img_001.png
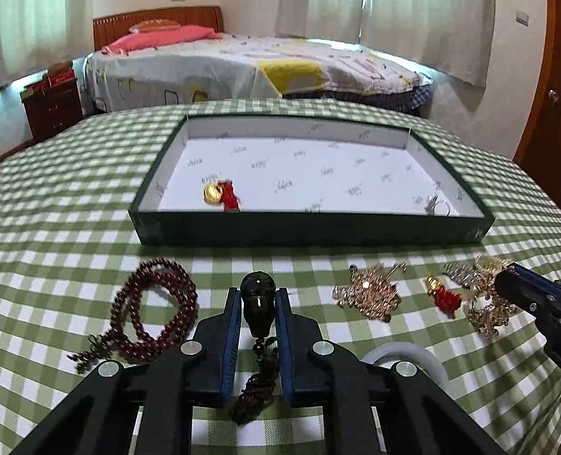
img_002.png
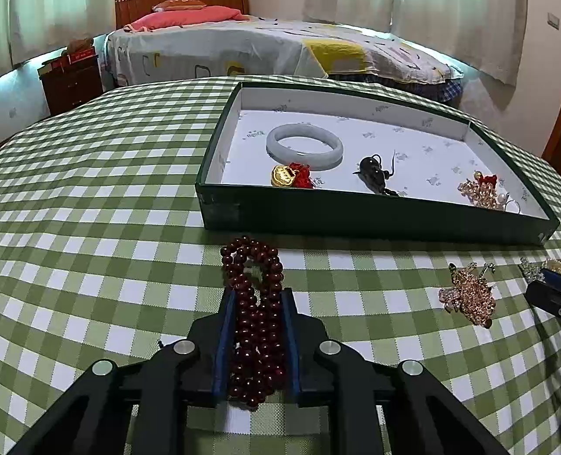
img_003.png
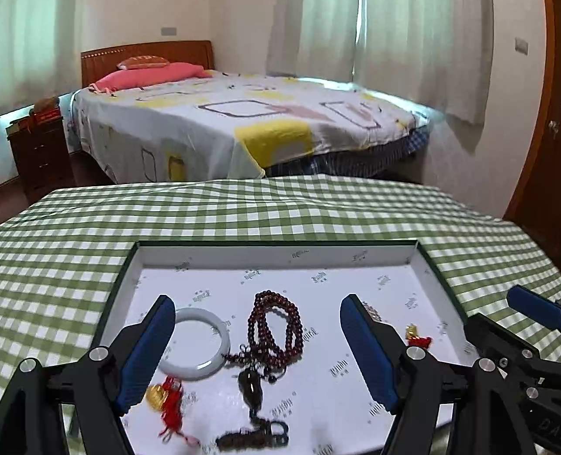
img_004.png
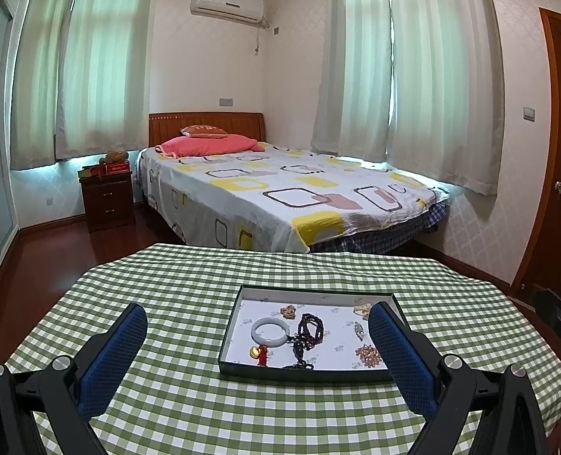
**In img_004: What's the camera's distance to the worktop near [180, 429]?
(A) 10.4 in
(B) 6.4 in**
(A)

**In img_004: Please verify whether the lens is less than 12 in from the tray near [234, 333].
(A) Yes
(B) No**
(B)

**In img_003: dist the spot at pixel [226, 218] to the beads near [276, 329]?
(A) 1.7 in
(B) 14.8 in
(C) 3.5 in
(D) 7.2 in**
(D)

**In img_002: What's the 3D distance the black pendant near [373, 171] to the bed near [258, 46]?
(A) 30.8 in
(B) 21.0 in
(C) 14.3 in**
(B)

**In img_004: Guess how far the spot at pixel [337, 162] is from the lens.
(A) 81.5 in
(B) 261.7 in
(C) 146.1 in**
(A)

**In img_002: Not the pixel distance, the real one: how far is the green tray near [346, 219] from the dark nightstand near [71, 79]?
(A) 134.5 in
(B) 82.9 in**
(B)

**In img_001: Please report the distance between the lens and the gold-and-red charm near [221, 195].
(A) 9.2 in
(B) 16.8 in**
(A)

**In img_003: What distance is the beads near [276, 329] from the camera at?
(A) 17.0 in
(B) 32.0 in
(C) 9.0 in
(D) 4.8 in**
(C)

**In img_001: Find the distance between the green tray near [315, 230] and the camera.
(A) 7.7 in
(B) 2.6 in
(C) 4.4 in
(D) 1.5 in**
(A)

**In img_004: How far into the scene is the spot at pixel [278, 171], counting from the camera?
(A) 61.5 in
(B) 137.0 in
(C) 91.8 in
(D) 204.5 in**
(A)

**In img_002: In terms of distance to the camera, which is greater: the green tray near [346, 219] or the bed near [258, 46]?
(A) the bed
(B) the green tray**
(A)

